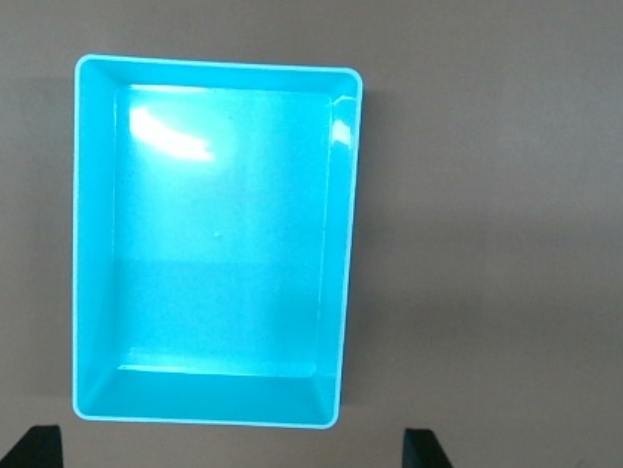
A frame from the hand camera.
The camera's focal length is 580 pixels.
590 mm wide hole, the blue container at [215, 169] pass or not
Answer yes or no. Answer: Yes
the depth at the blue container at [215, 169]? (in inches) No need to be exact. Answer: 23
